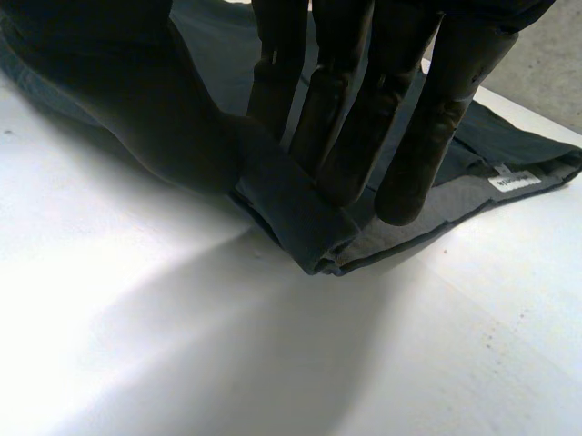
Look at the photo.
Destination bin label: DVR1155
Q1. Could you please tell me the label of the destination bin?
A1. DVR1155

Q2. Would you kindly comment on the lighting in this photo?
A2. The surface is brightly lit with soft shadows, while the hand looks very dark.

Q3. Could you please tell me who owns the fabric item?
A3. The photo can't show that.

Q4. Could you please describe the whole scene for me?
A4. A black robotic hand with several fingers reaches down over a dark blue-grey piece of fabric, which looks like a garment. The fabric lies on a white surface, with its greyish inner side and a small white label showing on the right. A rough grey area is visible in the upper right corner.

Q5. At what distance from the camera does the small label at pixel (514, 182) appear?
A5. Roughly 28.9 cm

